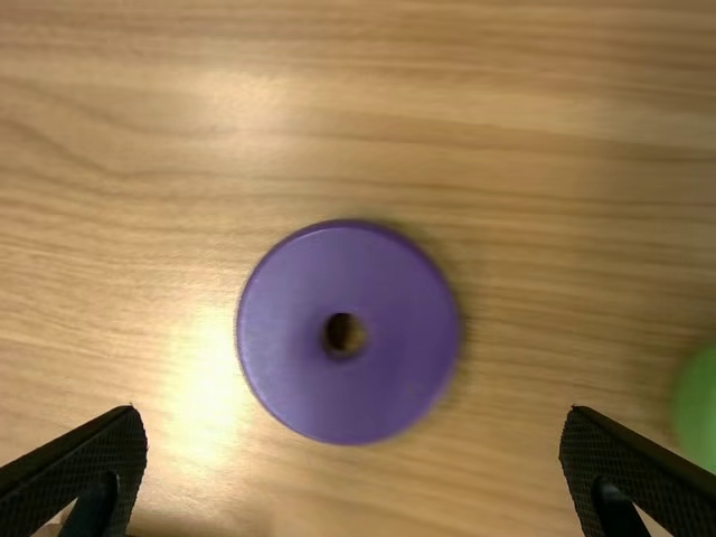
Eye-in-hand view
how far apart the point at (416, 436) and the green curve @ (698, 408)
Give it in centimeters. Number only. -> 9.0
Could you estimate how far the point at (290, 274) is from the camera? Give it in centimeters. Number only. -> 14.5
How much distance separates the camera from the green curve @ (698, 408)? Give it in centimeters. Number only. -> 13.4
